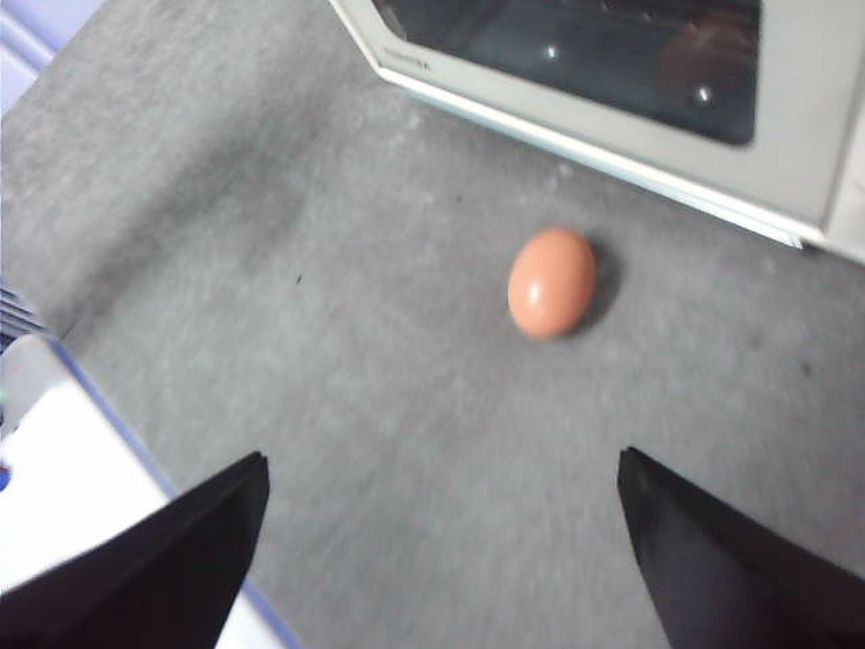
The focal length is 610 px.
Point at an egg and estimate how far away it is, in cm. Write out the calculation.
Position in the image: (550, 284)
Opposite edges: (552, 229), (552, 337)
Apparent size = 337 − 229 = 108 px
True size ≈ 5.8 cm
Depth = focal length × true size ÷ apparent size = 610 × 5.8 ÷ 108 = 32.8 cm
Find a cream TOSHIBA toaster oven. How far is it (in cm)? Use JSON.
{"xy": [722, 104], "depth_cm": 24.8}
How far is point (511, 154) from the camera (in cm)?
38.9
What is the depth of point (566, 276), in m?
0.306
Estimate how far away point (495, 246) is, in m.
0.369
